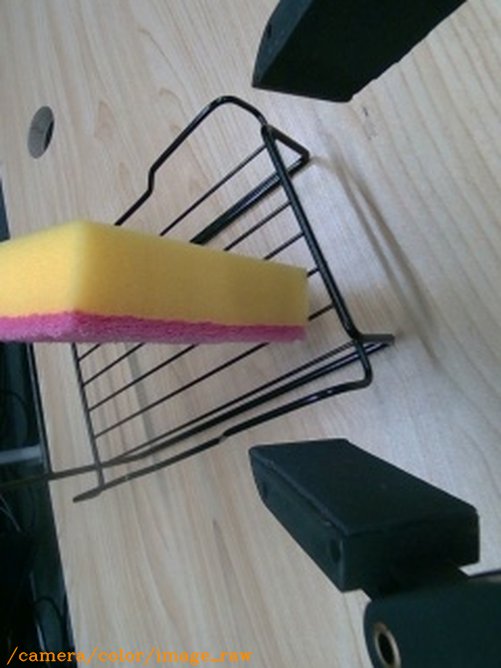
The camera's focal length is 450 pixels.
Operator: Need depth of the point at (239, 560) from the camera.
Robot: 10.1 inches.
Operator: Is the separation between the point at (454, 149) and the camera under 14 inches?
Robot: Yes.
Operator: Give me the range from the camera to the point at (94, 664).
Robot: 13.0 inches.
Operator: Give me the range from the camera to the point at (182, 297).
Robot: 5.3 inches.
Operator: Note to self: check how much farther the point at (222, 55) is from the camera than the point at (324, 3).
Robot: 8.3 inches.
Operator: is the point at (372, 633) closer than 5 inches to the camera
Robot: Yes.
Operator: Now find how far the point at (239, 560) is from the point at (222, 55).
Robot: 12.0 inches.
